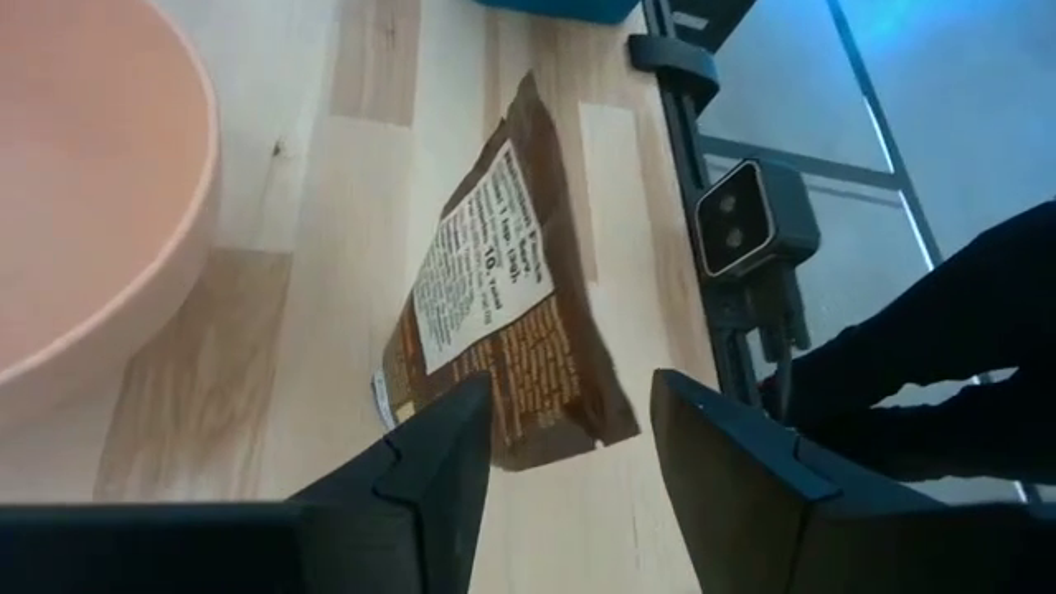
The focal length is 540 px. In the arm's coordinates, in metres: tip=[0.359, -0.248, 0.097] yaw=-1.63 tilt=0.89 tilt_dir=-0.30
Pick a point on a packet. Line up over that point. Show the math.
Packet: pixel (497, 319)
Spot straight below the gripper: (580, 395)
Error right in the image ≈ -0.014 m
Error up in the image ≈ 0.023 m
Image right, in the arm's axes = (cos(yaw), sin(yaw)) = (cos(-1.63), sin(-1.63)) = (-0.059, -0.998)
Image up, in the arm's axes = (-sin(yaw), cos(yaw)) = (0.998, -0.059)
Move = error right × image right + error up × image up = -0.014 × (-0.059, -0.998) + 0.023 × (0.998, -0.059) = (0.024, 0.013) m
Goal = tip + move = (0.359, -0.248) + (0.024, 0.013) = (0.383, -0.235) m
Length of the move = √(0.024² + 0.013²) = 0.027 m
Lined up before the move (within 0.02 m)? 0.027 ≥ 0.02, so no
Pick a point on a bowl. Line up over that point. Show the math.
Bowl: pixel (108, 101)
Spot straight below the gripper: (580, 395)
Error right in the image ≈ -0.139 m
Error up in the image ≈ 0.105 m
Image right, in the arm's axes = (cos(yaw), sin(yaw)) = (cos(-1.63), sin(-1.63)) = (-0.059, -0.998)
Image up, in the arm's axes = (-sin(yaw), cos(yaw)) = (0.998, -0.059)
Move = error right × image right + error up × image up = -0.139 × (-0.059, -0.998) + 0.105 × (0.998, -0.059) = (0.113, 0.133) m
Goal = tip + move = (0.359, -0.248) + (0.113, 0.133) = (0.472, -0.115) m
Length of the move = √(0.113² + 0.133²) = 0.175 m
Lined up before the move (within 0.02 m)? 0.175 ≥ 0.02, so no
